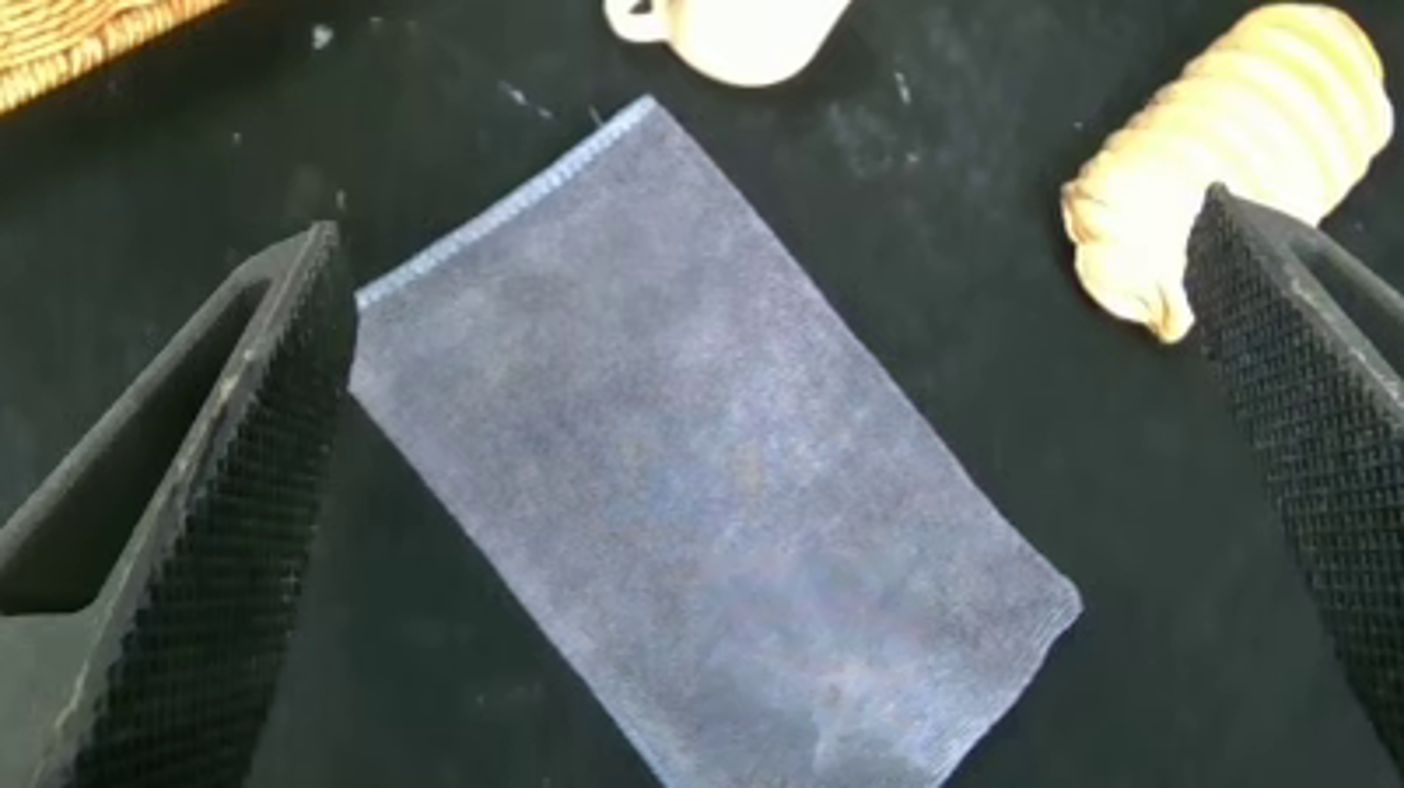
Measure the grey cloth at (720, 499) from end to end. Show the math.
Actual size ≈ 17.8 cm
Opposite edges: (498, 207), (937, 783)
Apparent size = sqrt((937 - 498)^2 + (783 - 207)^2) = 724 px
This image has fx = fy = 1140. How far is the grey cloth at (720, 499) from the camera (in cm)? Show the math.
Depth = focal length * actual size / apparent size = 1140 * 17.8 / 724 = 28.0 cm
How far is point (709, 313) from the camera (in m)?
0.300
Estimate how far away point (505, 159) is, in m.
0.310
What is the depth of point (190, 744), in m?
0.077
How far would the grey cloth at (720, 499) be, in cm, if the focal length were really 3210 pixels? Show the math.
Depth = focal length * actual size / apparent size = 3210 * 17.8 / 724 = 78.9 cm
